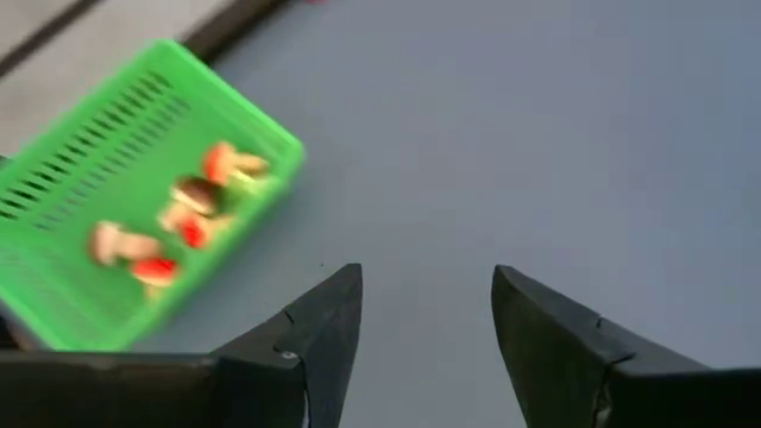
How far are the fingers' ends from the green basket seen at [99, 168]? approximately 0.230 m
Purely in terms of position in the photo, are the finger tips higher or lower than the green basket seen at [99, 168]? lower
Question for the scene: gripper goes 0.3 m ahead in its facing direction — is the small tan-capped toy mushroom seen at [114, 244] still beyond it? no
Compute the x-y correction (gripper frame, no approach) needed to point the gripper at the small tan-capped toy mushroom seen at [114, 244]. 0.168 m to the left and 0.035 m down
